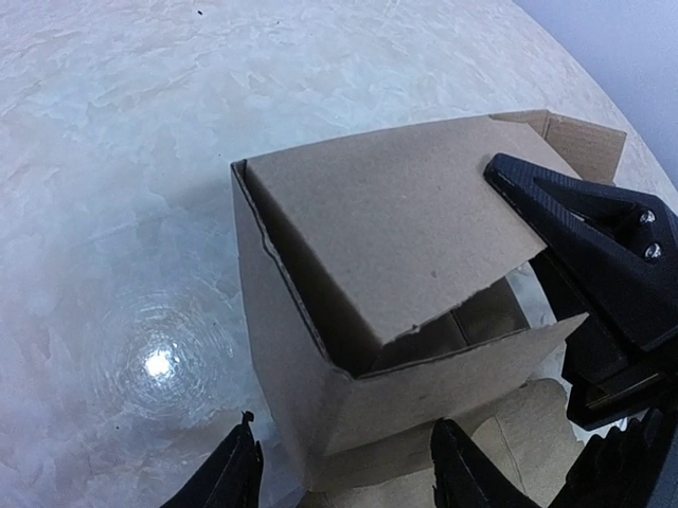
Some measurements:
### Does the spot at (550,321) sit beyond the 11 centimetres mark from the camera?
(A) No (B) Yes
B

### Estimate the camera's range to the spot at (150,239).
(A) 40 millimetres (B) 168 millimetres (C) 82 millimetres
B

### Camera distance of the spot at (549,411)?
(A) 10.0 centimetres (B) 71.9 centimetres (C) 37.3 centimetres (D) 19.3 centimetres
D

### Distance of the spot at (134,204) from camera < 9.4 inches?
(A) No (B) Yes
B

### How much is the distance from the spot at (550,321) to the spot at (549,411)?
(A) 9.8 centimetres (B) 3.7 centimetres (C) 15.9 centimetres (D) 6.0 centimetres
D

